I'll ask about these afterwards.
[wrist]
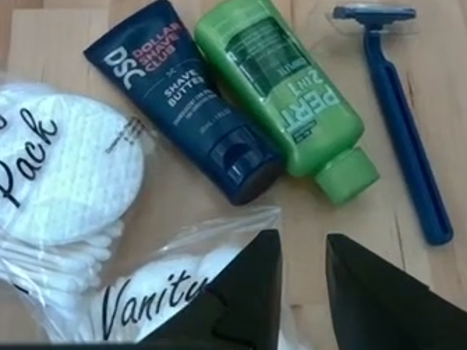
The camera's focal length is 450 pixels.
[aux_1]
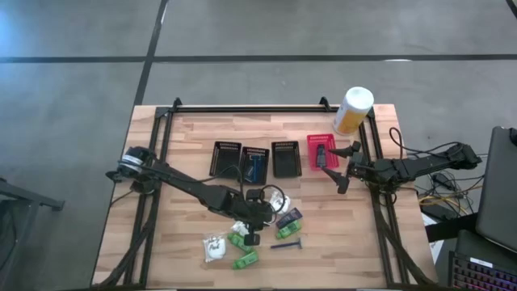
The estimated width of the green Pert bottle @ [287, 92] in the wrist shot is 0.03 metres.
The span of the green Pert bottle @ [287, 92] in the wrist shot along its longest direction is 0.10 metres.
